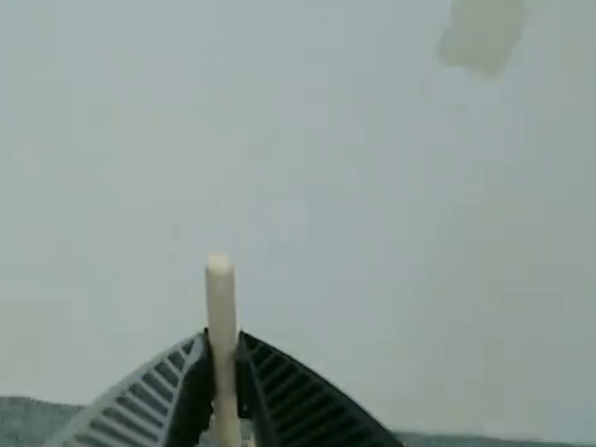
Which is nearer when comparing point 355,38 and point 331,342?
point 355,38

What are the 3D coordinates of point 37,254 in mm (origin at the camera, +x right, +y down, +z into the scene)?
(-211, 25, 438)

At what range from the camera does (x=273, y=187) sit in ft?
1.46

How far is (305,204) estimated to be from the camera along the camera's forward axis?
0.45m

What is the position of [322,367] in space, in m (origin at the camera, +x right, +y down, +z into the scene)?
(0.023, 0.136, 0.520)

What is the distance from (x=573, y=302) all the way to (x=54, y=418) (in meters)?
0.47

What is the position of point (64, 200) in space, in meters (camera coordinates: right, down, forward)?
(-0.182, -0.018, 0.425)

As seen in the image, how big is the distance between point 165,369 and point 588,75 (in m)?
0.43

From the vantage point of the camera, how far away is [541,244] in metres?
0.49

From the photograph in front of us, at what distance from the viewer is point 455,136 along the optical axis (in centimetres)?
44.2

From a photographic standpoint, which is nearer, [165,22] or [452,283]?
[165,22]

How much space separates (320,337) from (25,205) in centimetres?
27.4

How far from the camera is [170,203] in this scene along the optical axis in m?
0.44

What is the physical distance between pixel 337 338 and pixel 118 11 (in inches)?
12.75

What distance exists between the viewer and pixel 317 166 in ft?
1.45

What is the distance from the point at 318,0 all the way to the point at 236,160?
5.02 inches

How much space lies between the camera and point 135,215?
0.44 m

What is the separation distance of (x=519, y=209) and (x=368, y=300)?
0.15 meters

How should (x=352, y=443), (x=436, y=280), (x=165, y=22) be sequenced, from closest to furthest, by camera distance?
(x=352, y=443) → (x=165, y=22) → (x=436, y=280)

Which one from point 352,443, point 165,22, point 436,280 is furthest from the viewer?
point 436,280

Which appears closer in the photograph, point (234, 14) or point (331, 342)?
point (234, 14)

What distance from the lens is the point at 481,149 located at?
1.470 feet

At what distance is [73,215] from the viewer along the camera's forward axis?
43.0 centimetres
